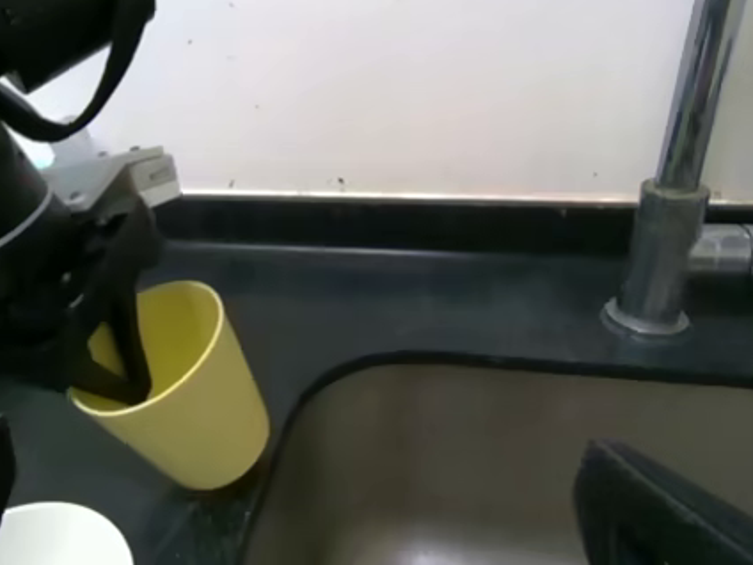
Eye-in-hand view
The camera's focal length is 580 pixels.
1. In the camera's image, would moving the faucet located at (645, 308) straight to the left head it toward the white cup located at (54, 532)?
yes
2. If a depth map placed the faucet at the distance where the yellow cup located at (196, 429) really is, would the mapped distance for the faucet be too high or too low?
too low
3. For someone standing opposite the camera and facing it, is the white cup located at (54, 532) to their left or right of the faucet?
right
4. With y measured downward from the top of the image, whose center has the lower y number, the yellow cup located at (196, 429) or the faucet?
the faucet
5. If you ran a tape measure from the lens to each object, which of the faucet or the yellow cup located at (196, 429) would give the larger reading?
the faucet
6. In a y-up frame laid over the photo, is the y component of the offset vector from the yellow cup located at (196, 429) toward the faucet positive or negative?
positive
